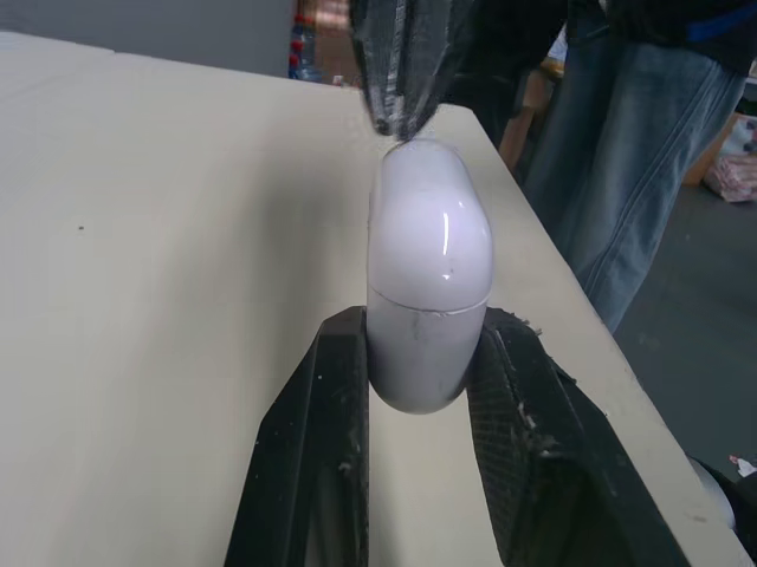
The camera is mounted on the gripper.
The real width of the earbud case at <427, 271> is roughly 1.9 centimetres.
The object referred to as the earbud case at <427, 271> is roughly 4.9 centimetres long.
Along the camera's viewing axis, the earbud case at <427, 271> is 6.7 centimetres out.
